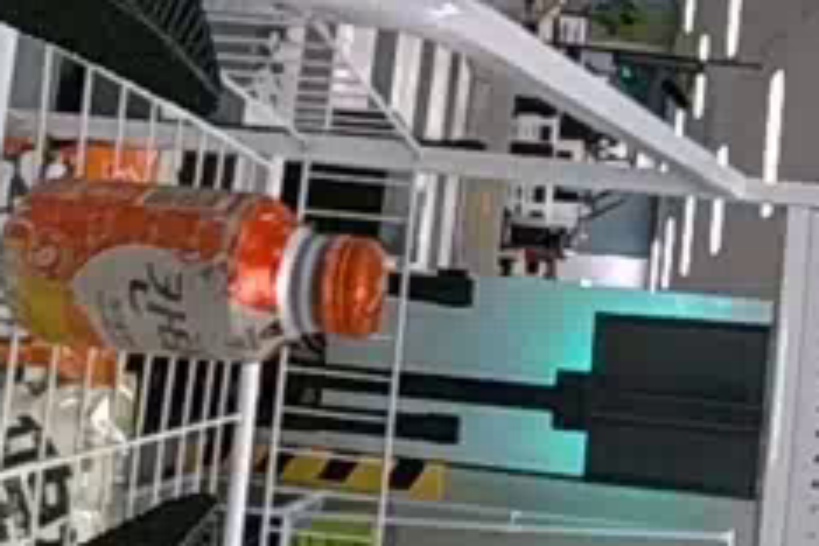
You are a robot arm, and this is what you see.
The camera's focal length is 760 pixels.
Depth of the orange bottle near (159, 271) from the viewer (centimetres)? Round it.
Roughly 26 centimetres.
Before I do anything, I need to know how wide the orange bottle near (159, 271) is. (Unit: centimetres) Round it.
Maybe 6 centimetres.
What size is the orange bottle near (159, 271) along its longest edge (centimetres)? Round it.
14 centimetres.
